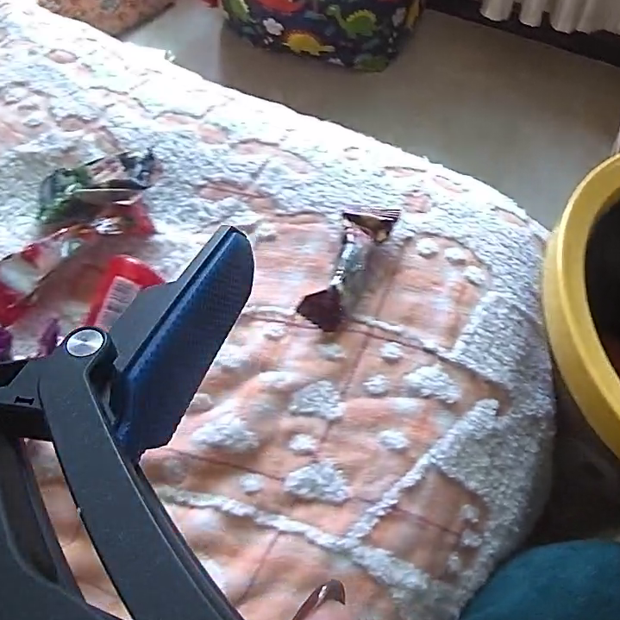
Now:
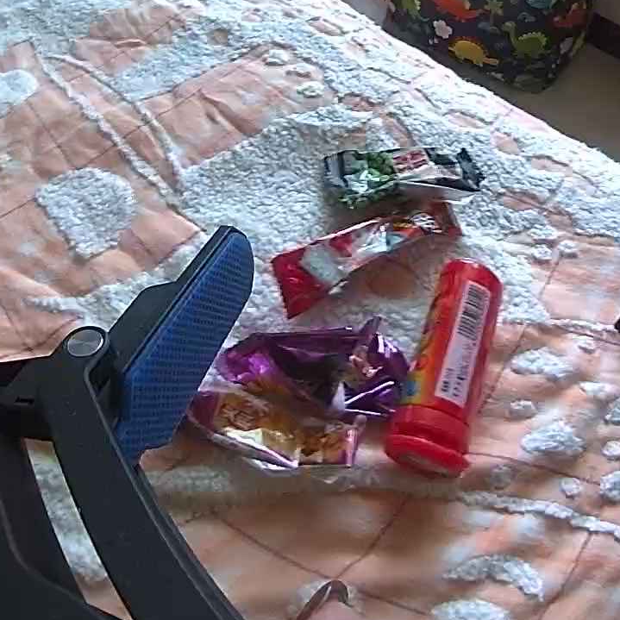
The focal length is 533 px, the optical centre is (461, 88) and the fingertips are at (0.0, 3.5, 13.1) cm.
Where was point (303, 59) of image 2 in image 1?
[35, 91]
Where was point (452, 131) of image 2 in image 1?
[158, 132]
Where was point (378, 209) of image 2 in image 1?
[72, 220]
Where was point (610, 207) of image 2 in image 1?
[319, 181]
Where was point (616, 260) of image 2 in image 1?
[320, 237]
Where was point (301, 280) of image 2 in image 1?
out of view
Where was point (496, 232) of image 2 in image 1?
[194, 225]
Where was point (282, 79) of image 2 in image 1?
[14, 115]
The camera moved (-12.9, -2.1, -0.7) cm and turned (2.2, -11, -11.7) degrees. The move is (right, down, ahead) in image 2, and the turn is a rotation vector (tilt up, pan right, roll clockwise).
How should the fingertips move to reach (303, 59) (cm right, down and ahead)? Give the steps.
Match in image 1: (35, 91)
Lens distortion: too large to triangulate
Estimated depth ~ 34.1 cm
Right of the camera ~ -10.4 cm
Down from the camera ~ -2.0 cm
From the fingertips = (right, down, depth) - fingertips = (-10.4, -2.0, 34.1) - (0.0, 3.5, 13.1) = (-10.4, -5.5, 21.0) cm
Between the fingers? no
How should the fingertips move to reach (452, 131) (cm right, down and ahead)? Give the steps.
Match in image 1: (158, 132)
Lens distortion: too large to triangulate
Estimated depth ~ 33.1 cm
Right of the camera = (x - centre x) * depth / focal length = (452 - 461) * 33.1 / 533 = -0.6 cm
Down from the camera = (y - centre y) * depth / focal length = (131 - 88) * 33.1 / 533 = 2.7 cm
From the fingertips = (right, down, depth) - fingertips = (-0.6, 2.7, 33.1) - (0.0, 3.5, 13.1) = (-0.6, -0.8, 20.0) cm
Between the fingers? no
